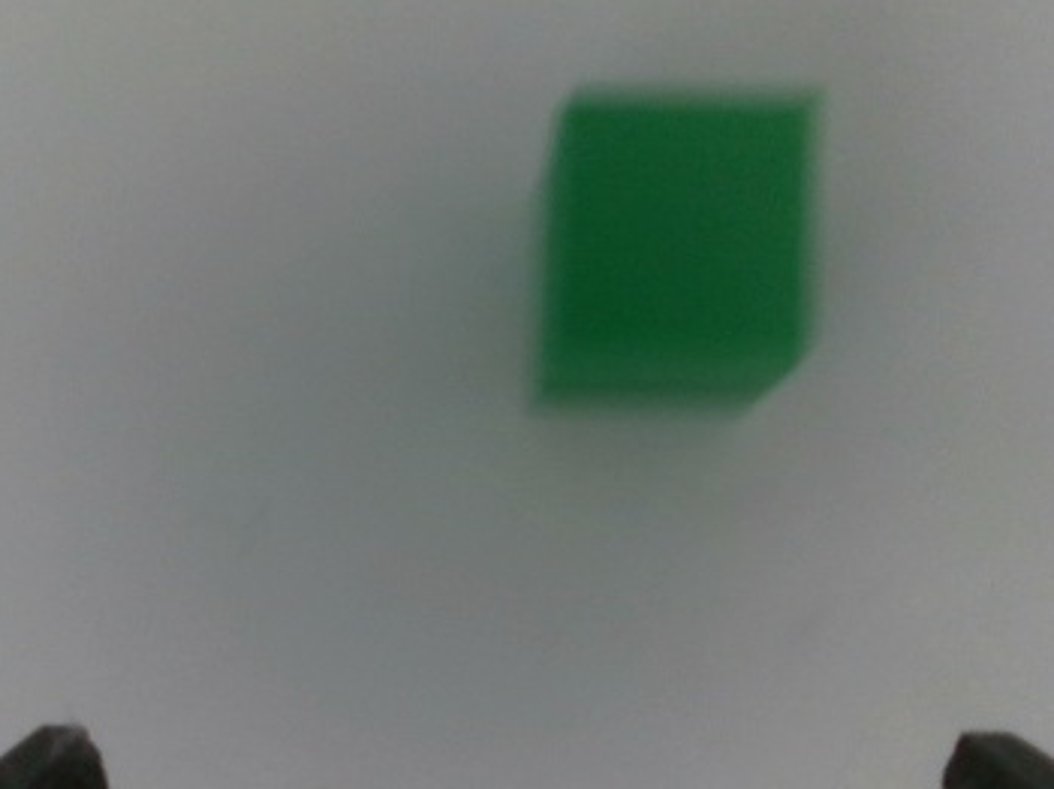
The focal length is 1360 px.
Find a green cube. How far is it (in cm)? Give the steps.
Position in the image: (676, 314)
Edges: (546, 244), (808, 252)
Apparent span = √((808 - 546)² + (252 - 244)²) = 262 px
Real span ≈ 4.6 cm
Depth = focal length · real span / apparent span = 1360 · 4.6 / 262 = 23.9 cm
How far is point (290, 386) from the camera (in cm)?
30.1
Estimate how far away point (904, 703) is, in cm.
29.3
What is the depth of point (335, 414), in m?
0.300
